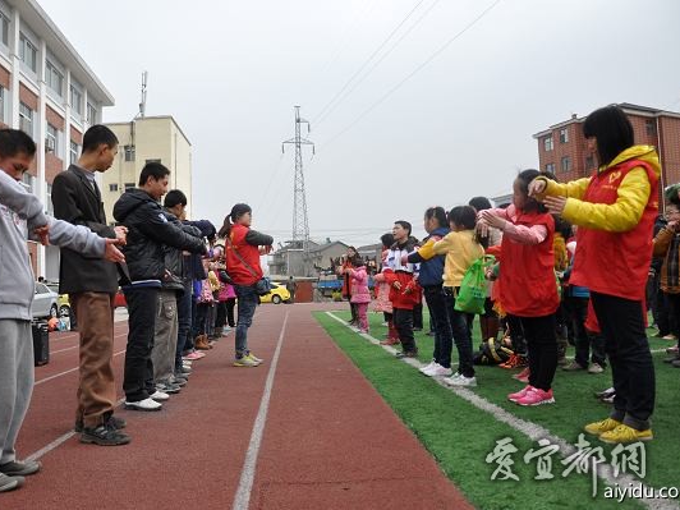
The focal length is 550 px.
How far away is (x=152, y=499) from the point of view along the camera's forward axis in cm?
281

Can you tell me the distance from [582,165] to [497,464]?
4710 cm

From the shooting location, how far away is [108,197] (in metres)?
51.4

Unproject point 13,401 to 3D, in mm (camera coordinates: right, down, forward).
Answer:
(-1799, 810, 2972)

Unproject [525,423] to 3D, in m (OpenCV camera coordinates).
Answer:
(1.32, 1.20, 3.94)

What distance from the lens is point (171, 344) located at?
18.6ft

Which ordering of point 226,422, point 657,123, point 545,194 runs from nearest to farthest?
point 545,194 → point 226,422 → point 657,123

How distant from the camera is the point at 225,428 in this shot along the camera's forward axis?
422cm

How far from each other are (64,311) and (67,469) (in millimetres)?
17770

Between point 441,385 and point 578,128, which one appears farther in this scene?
point 578,128

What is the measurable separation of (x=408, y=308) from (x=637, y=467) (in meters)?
4.72

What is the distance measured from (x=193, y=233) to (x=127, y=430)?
220 centimetres

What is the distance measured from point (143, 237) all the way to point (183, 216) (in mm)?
2009

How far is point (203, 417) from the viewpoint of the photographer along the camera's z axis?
460cm

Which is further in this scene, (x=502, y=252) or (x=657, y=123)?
(x=657, y=123)

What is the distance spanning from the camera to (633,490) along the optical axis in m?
2.72

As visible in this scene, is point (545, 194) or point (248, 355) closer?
point (545, 194)

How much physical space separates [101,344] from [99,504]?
134 cm

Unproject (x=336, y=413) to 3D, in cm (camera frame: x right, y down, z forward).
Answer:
(-3, 134, 463)

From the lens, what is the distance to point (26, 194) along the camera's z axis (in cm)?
289

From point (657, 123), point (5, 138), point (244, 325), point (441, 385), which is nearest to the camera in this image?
point (5, 138)

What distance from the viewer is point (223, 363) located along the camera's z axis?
7.87 meters

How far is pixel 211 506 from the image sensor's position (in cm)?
272
